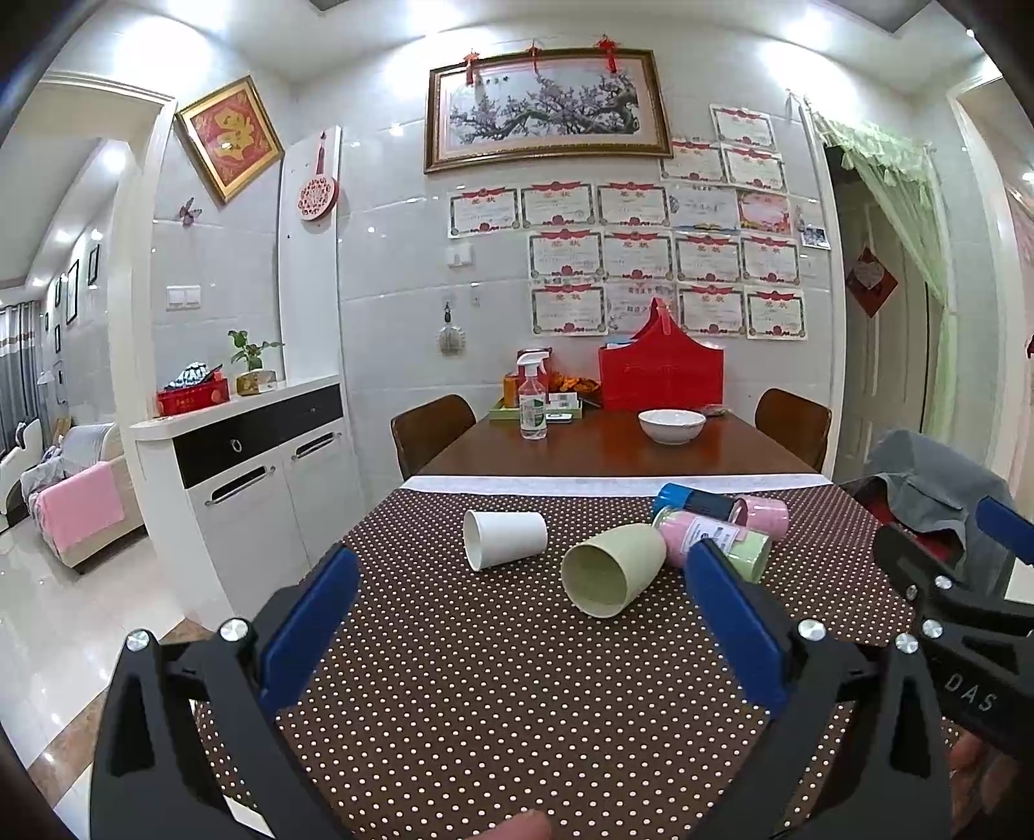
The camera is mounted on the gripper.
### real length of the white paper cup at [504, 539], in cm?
About 10.2 cm.

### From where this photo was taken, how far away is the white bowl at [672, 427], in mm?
About 853 mm.

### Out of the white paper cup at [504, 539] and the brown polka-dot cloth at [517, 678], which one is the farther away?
The white paper cup.

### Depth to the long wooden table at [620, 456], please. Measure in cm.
About 83.1 cm.

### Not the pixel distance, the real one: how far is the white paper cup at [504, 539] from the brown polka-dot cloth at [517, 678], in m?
About 0.175 m.

